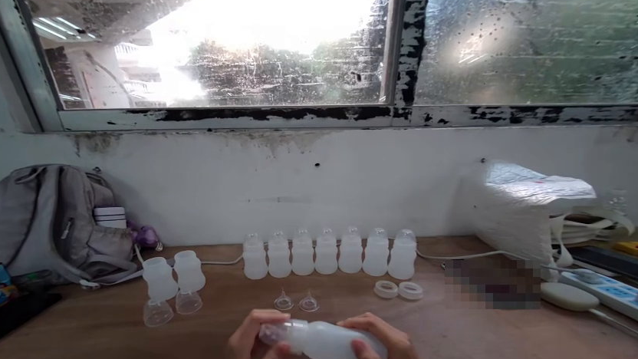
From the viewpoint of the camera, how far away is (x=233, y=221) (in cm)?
66.2

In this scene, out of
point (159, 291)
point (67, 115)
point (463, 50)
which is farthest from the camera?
point (463, 50)

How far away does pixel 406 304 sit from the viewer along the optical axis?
42.7 cm

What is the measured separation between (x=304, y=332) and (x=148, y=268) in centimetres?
33.9

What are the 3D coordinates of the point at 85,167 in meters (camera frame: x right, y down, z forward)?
(-0.604, -0.041, 0.574)

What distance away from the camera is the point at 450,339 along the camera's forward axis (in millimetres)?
350

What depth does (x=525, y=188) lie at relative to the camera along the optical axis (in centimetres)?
55.1

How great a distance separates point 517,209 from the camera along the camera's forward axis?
0.530 metres

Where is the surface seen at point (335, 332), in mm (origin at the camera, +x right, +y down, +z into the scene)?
(19, 231, 253)

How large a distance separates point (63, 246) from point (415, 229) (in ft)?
3.002

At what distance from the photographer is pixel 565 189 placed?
0.506 metres

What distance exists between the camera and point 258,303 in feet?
1.352

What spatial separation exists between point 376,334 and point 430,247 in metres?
0.496

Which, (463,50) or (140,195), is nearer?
(140,195)

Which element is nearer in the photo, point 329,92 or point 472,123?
point 329,92

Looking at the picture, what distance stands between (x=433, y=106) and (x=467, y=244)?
1.742 feet

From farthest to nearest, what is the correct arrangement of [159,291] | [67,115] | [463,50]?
[463,50], [67,115], [159,291]

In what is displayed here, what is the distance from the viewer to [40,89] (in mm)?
550

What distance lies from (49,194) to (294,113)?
2.068 ft

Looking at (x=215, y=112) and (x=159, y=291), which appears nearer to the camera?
(x=159, y=291)

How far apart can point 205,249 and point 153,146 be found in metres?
0.393

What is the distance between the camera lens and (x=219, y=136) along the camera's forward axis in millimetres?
614

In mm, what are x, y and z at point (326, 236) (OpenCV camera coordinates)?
(15, 164, 516)
